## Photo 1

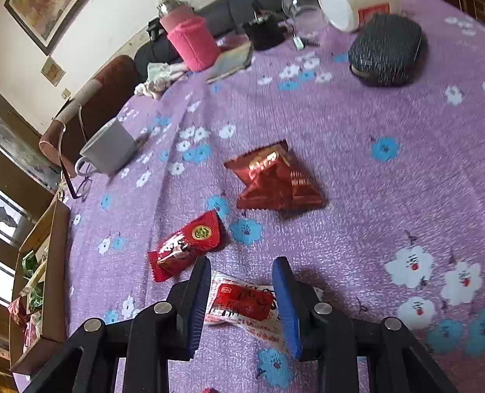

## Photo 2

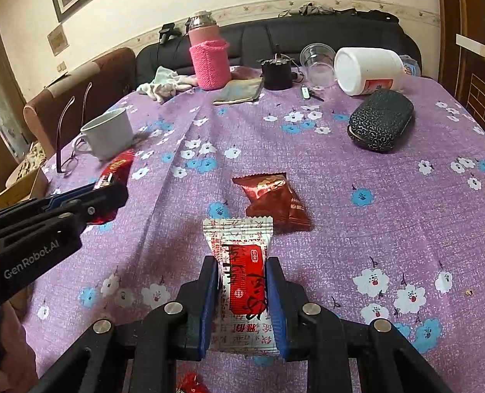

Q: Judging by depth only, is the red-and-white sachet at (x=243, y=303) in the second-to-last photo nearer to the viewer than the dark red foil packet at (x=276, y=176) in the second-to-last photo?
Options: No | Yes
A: Yes
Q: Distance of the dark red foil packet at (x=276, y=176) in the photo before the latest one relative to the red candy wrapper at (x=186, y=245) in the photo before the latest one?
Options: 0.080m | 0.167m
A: 0.080m
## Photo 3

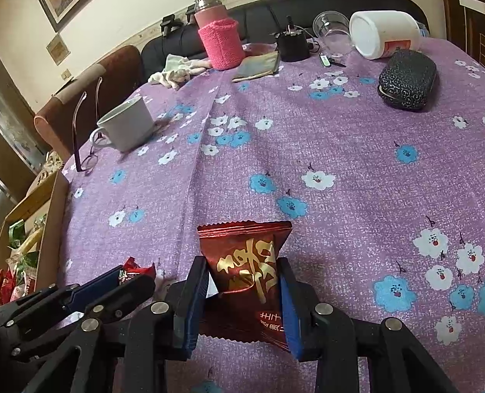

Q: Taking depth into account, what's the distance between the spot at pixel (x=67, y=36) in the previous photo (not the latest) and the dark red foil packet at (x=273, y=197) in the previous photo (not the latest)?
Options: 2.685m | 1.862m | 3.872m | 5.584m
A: 2.685m
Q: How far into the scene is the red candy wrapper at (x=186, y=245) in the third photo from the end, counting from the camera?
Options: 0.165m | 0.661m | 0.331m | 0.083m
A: 0.165m
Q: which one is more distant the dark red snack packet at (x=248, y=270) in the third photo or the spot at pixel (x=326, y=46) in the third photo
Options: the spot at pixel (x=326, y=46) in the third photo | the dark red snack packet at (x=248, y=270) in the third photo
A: the spot at pixel (x=326, y=46) in the third photo
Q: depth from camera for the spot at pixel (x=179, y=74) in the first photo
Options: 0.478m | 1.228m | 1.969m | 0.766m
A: 0.478m
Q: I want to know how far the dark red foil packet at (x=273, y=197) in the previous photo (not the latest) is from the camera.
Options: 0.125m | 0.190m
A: 0.190m
